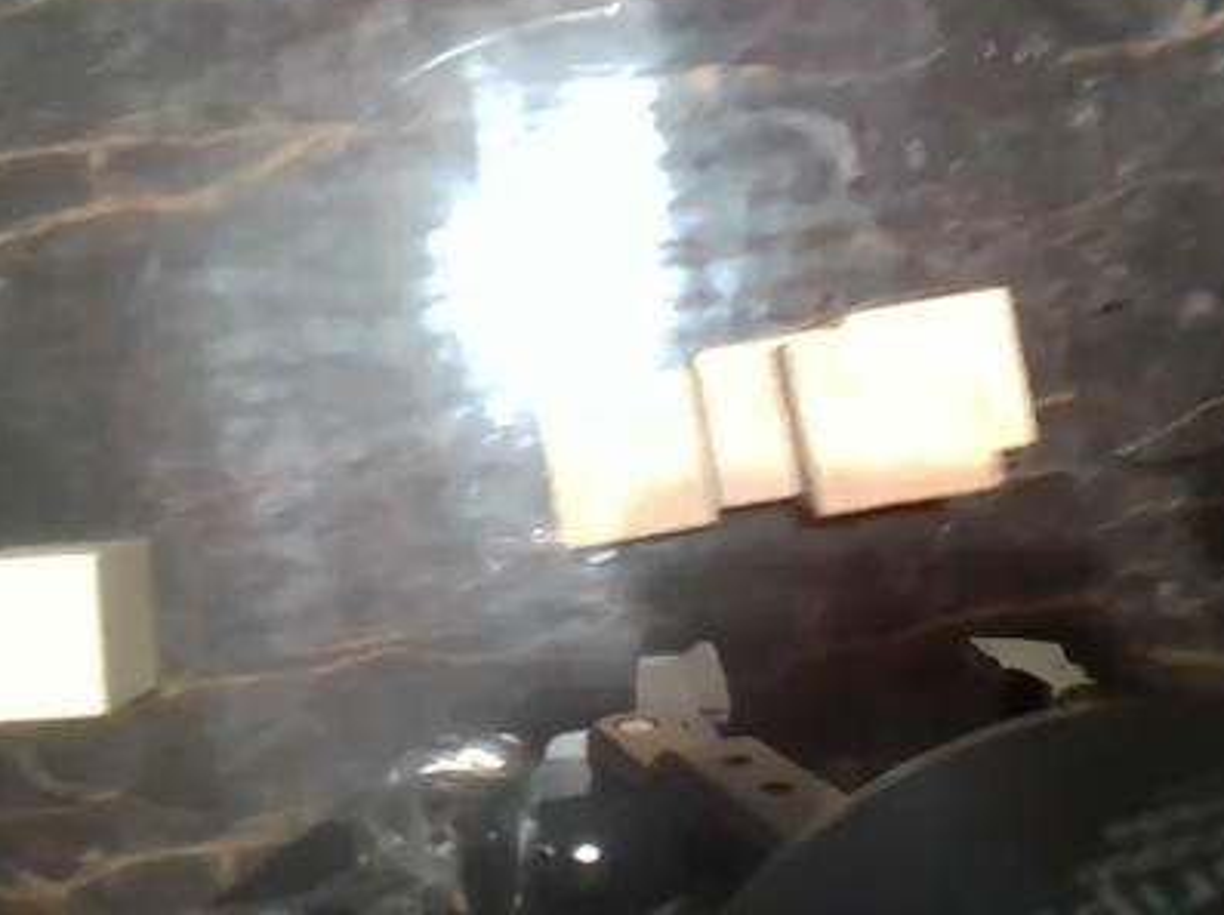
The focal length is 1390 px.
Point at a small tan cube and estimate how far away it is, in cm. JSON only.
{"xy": [47, 654], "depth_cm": 25.2}
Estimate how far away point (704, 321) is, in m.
0.282
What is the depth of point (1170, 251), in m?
0.280
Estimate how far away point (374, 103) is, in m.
0.286
